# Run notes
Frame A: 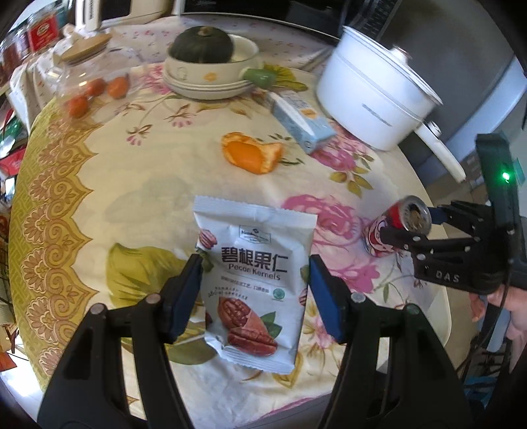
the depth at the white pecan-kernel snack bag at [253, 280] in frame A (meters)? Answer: About 0.111 meters
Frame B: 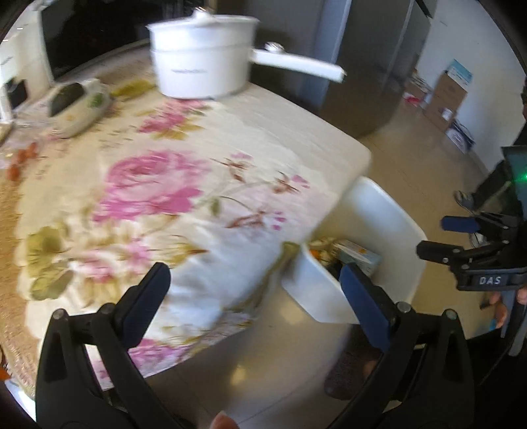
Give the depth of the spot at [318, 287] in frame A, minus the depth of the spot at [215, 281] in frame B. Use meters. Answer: -0.089 meters
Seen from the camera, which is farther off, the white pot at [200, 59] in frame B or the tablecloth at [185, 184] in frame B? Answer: The white pot
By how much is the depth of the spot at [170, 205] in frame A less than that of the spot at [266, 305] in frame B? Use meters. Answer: 0.253 meters
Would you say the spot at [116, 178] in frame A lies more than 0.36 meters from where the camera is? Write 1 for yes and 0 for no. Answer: 0
